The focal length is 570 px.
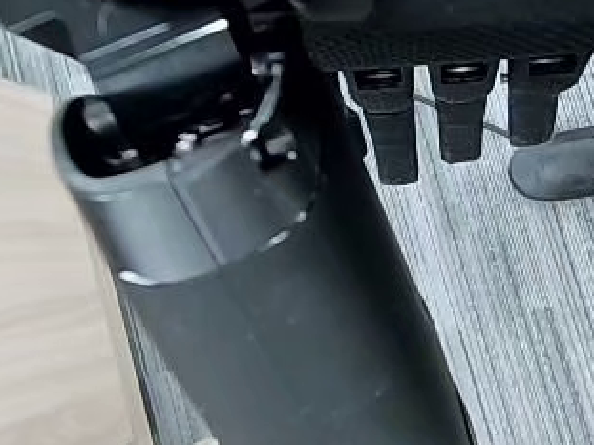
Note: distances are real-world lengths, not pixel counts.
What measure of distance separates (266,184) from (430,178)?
54.8 cm

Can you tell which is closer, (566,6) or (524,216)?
(566,6)

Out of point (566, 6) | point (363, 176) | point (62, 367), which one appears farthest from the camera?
point (62, 367)

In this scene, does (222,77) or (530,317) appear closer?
(222,77)

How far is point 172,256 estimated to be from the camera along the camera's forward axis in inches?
2.75

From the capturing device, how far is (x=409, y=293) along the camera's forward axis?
85mm

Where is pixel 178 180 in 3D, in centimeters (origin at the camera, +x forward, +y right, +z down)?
(6.6, -1.3, -0.5)

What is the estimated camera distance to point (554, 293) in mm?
556

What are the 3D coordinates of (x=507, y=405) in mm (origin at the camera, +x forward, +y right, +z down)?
(583, 221, 194)

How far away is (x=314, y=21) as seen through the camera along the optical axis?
62mm

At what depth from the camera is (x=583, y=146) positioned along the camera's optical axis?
0.524 metres

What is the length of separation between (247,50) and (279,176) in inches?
0.56

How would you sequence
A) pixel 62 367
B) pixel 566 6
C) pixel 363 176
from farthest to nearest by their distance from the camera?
pixel 62 367 → pixel 363 176 → pixel 566 6

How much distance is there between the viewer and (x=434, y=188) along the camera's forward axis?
0.594m

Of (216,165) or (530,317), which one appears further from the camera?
(530,317)

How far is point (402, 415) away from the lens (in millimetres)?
84

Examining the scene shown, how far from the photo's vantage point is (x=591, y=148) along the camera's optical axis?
1.707ft

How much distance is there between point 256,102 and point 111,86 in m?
0.016

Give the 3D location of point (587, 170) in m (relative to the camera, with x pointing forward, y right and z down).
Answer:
(0.522, 0.280, -0.050)

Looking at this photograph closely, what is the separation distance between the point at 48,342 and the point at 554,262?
1.551 feet

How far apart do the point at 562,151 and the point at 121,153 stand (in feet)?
1.781

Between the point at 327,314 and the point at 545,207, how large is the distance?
538 mm

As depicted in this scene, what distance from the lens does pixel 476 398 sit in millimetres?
592
